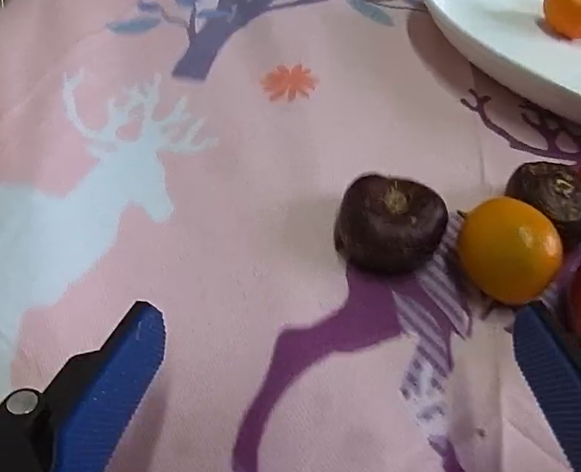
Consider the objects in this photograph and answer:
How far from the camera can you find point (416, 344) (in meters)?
0.156

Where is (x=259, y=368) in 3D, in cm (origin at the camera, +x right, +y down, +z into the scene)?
(-1.1, 4.5, 15.1)

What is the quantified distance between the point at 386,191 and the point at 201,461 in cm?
11.9

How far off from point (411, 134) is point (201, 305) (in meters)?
0.133

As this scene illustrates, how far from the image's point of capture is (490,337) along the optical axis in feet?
0.509

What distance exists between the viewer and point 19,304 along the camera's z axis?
15.7 cm

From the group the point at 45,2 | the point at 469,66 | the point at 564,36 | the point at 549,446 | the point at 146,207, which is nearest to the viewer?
the point at 549,446

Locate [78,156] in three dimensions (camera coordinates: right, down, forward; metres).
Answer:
(-0.106, -0.037, 0.210)

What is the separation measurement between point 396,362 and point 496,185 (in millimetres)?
103

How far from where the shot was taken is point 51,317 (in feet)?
0.512

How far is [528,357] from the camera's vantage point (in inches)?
4.02

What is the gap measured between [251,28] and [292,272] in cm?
19.7

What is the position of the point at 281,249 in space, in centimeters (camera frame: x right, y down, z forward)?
(-0.4, 0.5, 18.2)

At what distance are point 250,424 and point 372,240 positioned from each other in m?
0.078

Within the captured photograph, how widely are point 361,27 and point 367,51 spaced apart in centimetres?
3.3

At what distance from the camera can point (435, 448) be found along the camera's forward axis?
13.2cm

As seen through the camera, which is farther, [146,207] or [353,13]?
[353,13]

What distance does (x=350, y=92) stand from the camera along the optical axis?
0.802 feet

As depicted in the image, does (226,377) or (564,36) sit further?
(564,36)

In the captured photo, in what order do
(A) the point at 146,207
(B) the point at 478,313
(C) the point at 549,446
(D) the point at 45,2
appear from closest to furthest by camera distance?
(C) the point at 549,446, (B) the point at 478,313, (A) the point at 146,207, (D) the point at 45,2

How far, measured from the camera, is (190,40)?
0.286m

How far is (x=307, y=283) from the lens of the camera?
172mm
